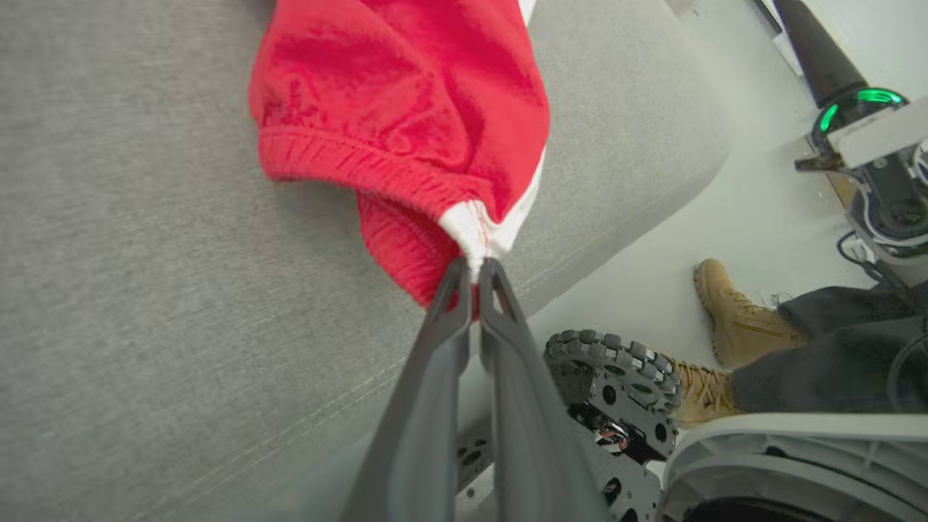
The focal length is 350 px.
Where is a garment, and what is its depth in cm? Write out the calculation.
Location: (407, 109)
Edges: (259, 154), (544, 154)
Apparent size = 544 − 259 = 285 px
Physical size ≈ 9.8 cm
Depth = focal length × physical size / apparent size = 350 × 9.8 / 285 = 12.0 cm
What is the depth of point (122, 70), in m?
0.138
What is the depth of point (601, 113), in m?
0.320
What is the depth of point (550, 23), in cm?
32.5
